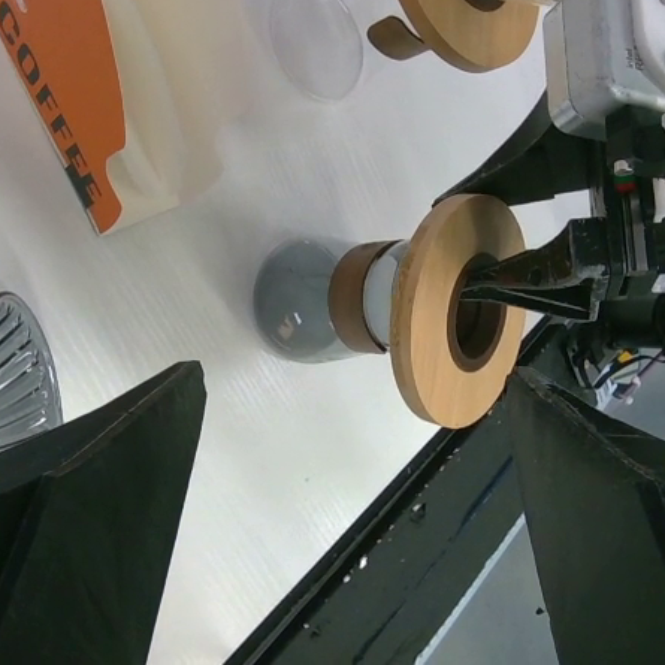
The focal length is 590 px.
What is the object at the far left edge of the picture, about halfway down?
A clear, ribbed glass object
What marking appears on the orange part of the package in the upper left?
The word "COFFEE" in dark capital letters
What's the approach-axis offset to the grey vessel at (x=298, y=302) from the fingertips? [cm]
17.7 centimetres
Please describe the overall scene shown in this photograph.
A robotic gripper is positioned at a wooden disc with a round opening, which is attached to a rounded glass vessel with a brown band. The vessel is near the edge of a white table, which also holds an orange and cream package, a ribbed glass object and other items. The dark edge of the table and a grey floor are visible toward the lower right.
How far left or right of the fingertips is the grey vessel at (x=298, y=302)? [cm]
left by 3.6 centimetres
